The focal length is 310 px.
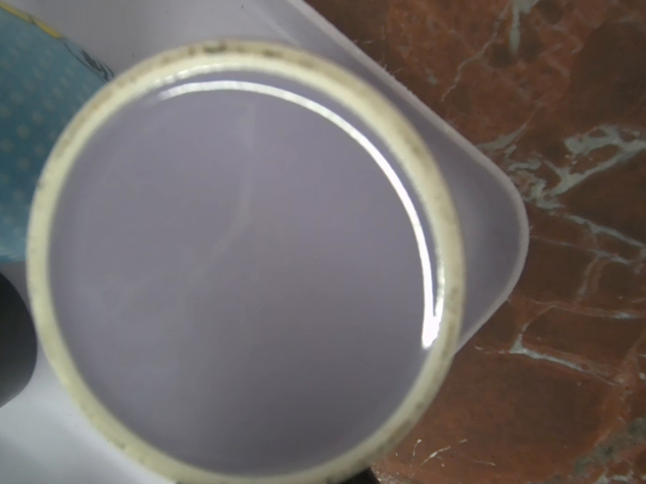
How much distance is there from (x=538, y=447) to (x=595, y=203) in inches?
4.21

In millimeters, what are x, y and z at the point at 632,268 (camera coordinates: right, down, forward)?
(125, 11, 152)

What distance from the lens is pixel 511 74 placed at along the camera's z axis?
5.39 inches

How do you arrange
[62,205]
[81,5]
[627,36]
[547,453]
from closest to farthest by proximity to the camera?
[62,205] < [81,5] < [627,36] < [547,453]

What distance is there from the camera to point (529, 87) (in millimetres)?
138

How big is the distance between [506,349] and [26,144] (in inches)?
7.48

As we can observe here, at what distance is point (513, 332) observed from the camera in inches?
6.01

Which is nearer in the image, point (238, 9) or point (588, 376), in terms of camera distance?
point (238, 9)

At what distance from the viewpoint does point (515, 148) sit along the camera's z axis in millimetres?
141

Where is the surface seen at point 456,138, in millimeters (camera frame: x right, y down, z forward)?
(47, -35, 126)

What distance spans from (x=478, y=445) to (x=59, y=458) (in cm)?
21.8

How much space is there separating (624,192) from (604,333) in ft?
0.184

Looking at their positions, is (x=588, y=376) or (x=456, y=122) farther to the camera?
(x=588, y=376)

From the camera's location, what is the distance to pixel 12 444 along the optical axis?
141mm

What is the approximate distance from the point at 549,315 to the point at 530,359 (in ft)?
0.066

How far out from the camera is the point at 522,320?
0.499ft

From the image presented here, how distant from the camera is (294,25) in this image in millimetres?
121

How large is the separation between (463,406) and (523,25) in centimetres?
15.0

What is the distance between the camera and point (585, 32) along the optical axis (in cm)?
13.7

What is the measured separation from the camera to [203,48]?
0.048m

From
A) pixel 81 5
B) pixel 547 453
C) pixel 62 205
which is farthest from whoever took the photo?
pixel 547 453

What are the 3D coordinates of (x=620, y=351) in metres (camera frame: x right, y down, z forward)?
(0.126, 0.045, 0.157)

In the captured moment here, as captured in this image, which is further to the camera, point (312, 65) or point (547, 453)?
point (547, 453)
